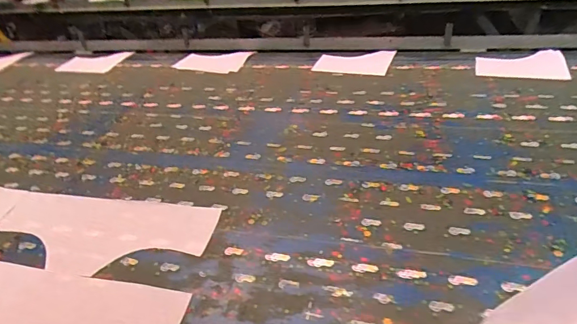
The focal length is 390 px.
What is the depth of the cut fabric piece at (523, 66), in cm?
111.9
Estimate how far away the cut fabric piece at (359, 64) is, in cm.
124.3
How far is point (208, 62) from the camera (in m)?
1.347
